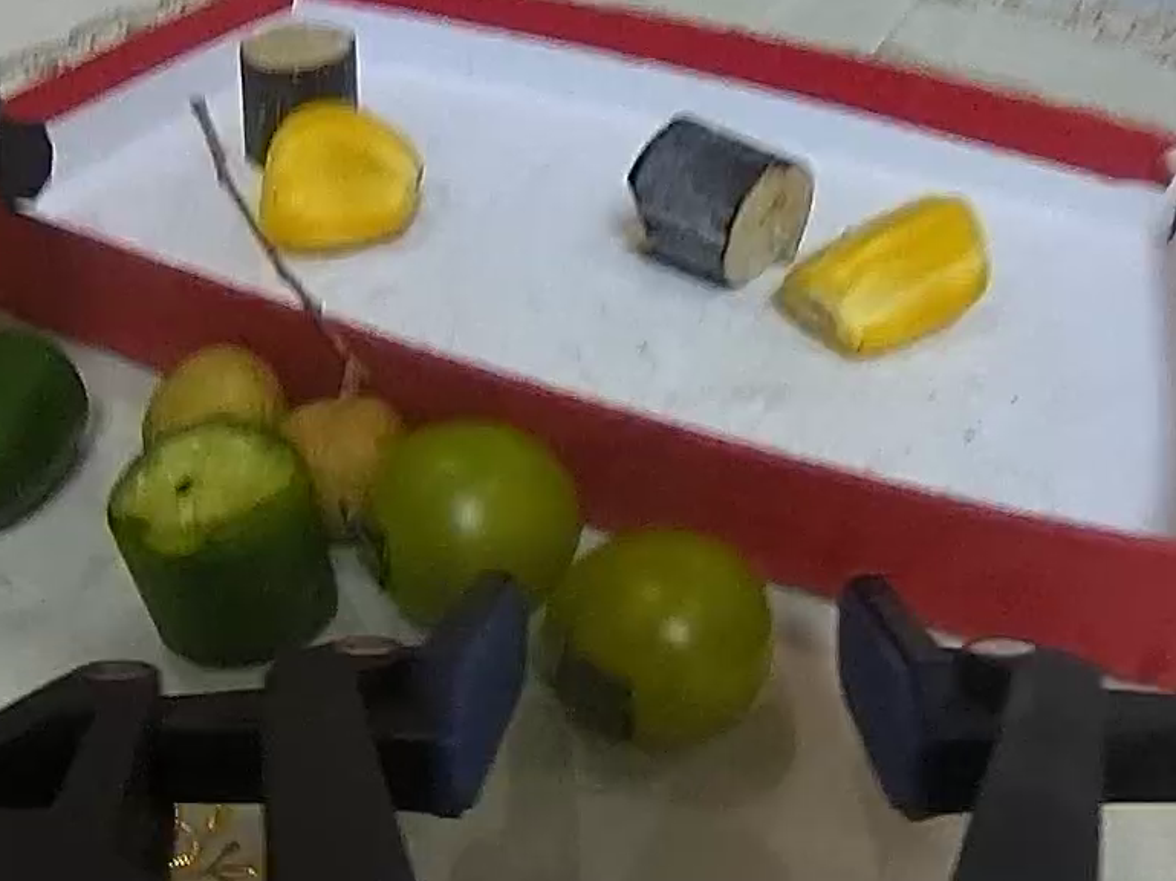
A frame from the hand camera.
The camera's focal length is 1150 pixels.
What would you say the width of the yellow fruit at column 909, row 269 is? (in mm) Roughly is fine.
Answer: 30
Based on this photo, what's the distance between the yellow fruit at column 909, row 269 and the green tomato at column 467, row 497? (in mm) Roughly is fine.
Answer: 133
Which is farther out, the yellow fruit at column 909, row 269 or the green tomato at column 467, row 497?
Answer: yellow fruit
